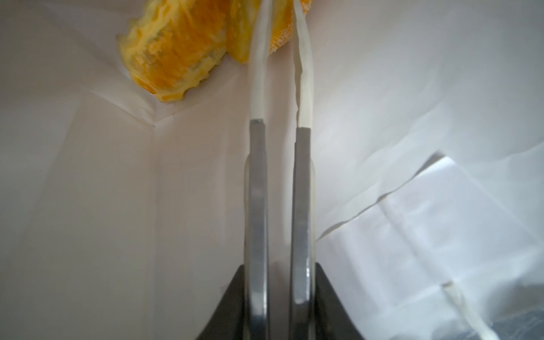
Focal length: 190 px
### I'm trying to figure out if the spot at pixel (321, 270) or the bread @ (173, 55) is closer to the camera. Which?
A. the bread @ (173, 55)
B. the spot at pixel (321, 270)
B

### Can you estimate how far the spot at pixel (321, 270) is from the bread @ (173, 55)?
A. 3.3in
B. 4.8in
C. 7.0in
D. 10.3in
C

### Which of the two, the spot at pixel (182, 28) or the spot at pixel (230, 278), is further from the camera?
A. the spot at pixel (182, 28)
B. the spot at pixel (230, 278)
B

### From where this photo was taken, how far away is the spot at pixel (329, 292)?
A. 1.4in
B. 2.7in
B

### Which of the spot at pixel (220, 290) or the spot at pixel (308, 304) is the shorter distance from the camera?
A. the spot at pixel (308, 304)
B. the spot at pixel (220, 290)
A

